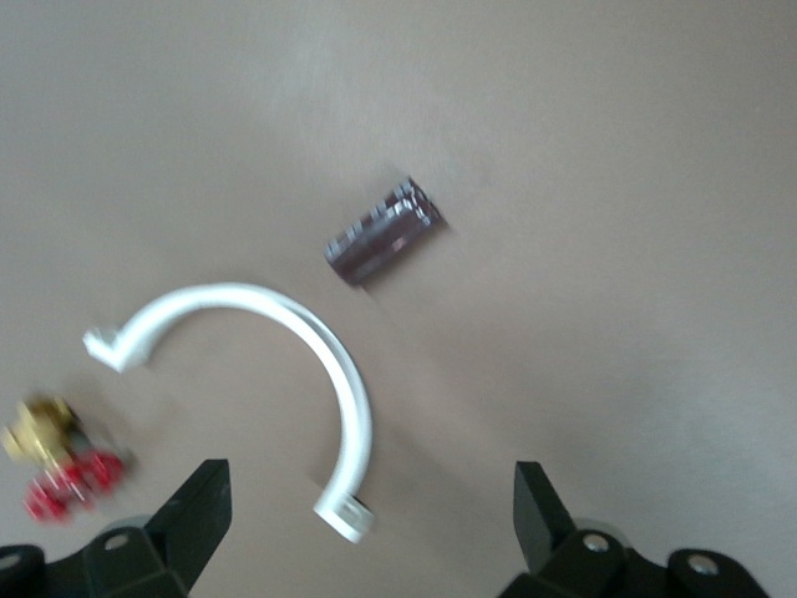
Query: For my lab report, what is the width of the dark brown electrolytic capacitor at (394,223)?
Result: Just about 26 millimeters.
Query: What would a ruler say the dark brown electrolytic capacitor at (394,223) is, lengthwise?
Result: 61 millimeters, roughly.
Query: Quick one: depth of the white curved clip at (126,348)?
Result: Estimated at 285 millimeters.
Query: Find the distance between the dark brown electrolytic capacitor at (394,223) and the camera.
Result: About 253 millimeters from the camera.
